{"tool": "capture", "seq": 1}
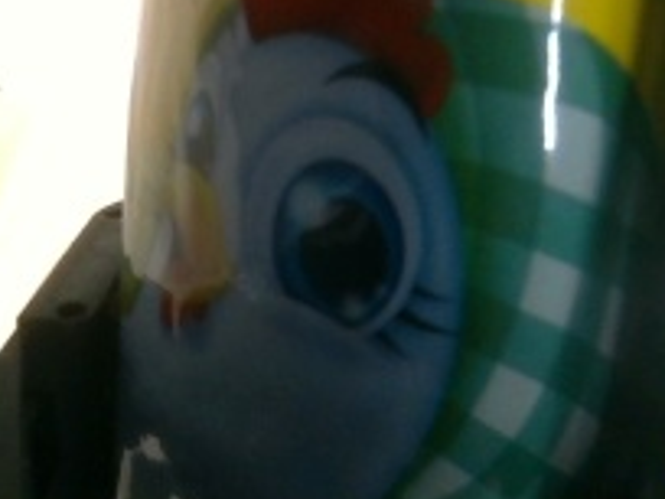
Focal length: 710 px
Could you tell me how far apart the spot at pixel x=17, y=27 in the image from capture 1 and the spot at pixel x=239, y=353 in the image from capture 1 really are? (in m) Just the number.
0.197
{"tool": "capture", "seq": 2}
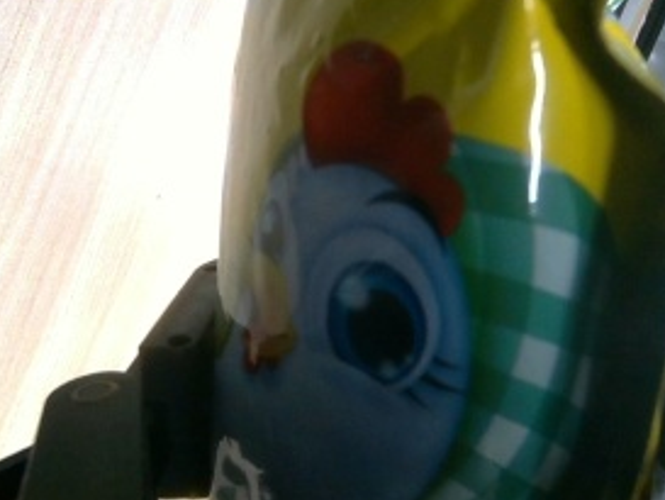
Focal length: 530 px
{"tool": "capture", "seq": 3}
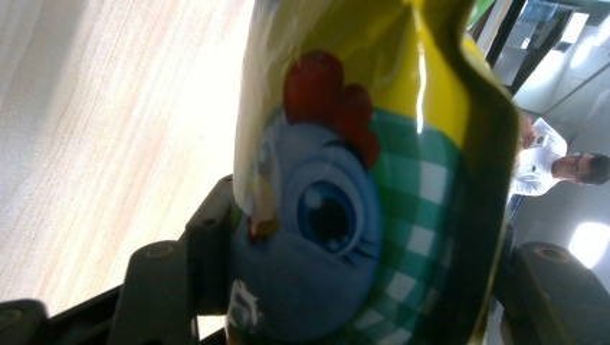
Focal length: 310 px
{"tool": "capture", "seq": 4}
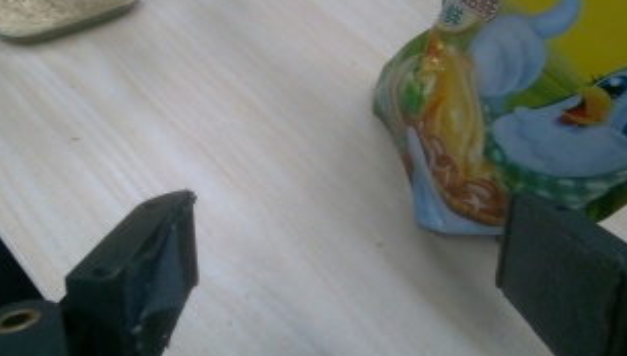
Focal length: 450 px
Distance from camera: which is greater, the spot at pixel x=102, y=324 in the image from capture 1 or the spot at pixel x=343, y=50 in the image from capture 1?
spot at pixel x=102, y=324 in the image from capture 1
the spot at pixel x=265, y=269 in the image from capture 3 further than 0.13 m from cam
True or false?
false
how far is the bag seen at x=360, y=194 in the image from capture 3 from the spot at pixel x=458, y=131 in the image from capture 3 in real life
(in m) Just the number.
0.021
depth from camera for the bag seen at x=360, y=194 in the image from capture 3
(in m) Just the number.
0.057
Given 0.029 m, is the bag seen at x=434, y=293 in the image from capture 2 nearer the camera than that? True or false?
false
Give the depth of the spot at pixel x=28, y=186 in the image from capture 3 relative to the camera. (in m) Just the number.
0.152
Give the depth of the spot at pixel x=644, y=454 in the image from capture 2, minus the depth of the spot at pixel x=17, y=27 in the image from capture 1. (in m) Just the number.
-0.156
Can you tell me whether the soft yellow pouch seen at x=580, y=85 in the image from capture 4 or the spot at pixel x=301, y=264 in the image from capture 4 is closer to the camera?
soft yellow pouch seen at x=580, y=85 in the image from capture 4
